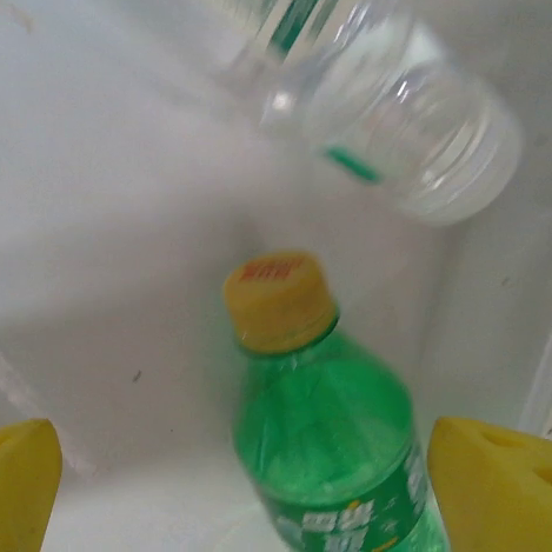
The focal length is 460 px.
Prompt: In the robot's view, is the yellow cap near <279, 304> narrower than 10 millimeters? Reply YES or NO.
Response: NO

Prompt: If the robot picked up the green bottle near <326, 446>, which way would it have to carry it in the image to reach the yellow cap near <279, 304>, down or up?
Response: up

